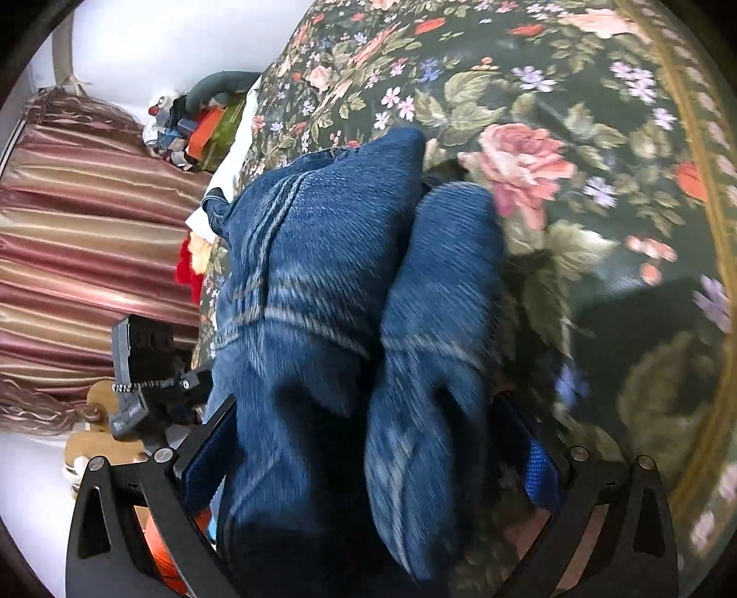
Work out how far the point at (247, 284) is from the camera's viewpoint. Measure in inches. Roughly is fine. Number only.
3
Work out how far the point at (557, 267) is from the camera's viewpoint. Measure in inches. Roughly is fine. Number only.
3
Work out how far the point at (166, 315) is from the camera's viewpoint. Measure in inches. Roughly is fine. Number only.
58
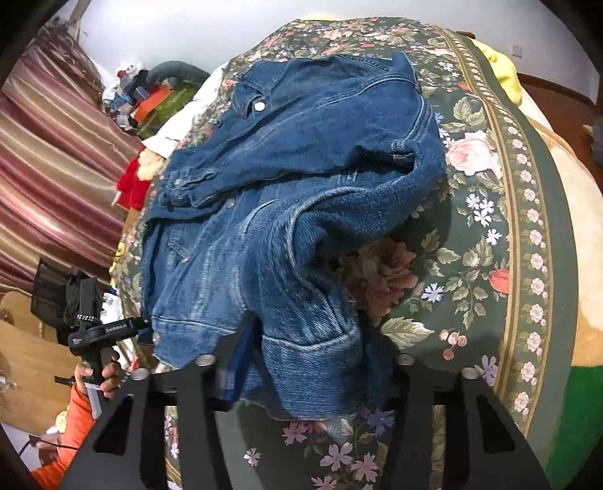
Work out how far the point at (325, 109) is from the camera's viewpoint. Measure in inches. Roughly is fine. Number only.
9
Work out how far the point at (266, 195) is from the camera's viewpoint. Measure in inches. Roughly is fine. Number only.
10
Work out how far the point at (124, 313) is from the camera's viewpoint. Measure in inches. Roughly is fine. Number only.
18
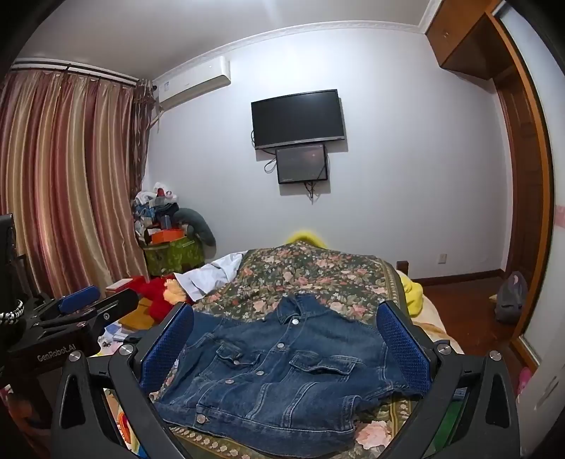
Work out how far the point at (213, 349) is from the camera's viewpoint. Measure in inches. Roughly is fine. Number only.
20
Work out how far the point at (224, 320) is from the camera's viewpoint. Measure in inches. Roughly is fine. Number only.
25
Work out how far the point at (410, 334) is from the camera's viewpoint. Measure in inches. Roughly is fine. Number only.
3
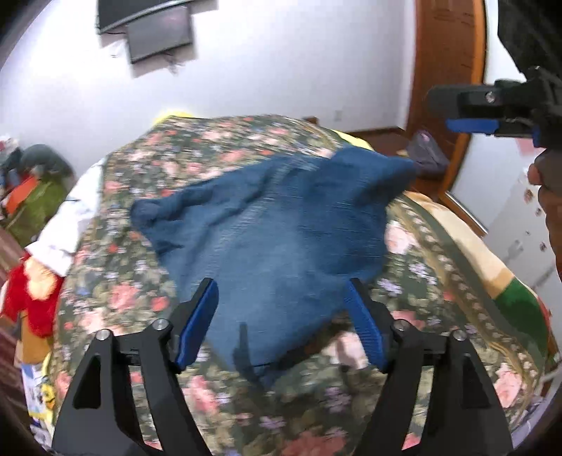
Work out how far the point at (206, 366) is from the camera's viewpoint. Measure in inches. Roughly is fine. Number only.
9
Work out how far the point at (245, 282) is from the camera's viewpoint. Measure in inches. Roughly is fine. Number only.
8
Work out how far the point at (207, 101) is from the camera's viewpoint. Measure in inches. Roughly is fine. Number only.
47
